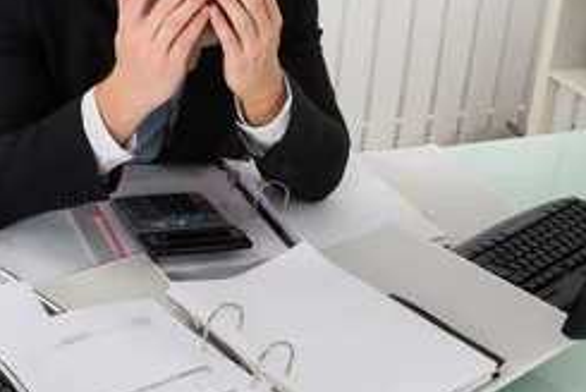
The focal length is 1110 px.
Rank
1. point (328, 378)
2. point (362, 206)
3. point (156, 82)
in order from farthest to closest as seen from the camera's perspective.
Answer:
point (362, 206) > point (156, 82) > point (328, 378)

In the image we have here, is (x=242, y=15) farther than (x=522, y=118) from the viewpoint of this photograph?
No

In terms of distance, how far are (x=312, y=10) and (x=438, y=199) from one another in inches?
15.7

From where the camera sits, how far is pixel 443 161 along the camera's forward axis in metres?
1.66

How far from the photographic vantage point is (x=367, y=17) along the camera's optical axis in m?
3.11

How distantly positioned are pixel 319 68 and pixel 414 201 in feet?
1.04

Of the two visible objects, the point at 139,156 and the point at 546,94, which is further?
the point at 546,94

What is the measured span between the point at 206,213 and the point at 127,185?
0.17m

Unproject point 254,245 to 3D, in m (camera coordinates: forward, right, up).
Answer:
(1.37, -0.05, -0.06)

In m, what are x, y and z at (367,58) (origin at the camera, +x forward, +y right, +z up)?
(3.18, 0.21, 0.39)

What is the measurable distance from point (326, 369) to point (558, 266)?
411 millimetres

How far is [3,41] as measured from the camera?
1551 millimetres

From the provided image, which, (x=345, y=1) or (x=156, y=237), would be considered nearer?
(x=156, y=237)

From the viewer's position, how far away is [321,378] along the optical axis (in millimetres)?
1054

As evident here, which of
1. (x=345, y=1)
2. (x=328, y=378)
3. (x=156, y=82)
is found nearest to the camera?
(x=328, y=378)

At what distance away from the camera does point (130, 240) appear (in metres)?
1.34

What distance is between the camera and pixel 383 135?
3309 millimetres

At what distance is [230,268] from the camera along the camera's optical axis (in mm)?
1321

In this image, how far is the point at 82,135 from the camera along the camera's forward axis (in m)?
1.32

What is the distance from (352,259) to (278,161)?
0.60 feet

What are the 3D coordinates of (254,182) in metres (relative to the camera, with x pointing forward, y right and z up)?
(1.52, -0.05, 0.02)

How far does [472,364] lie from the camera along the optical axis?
1112 mm

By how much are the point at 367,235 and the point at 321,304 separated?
0.70 ft
